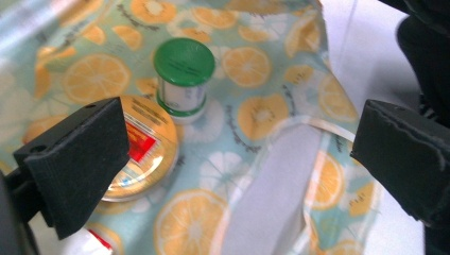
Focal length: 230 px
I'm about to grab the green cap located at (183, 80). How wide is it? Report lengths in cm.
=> Probably around 3.9 cm.
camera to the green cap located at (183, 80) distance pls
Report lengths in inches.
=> The green cap located at (183, 80) sits about 5.8 in away.
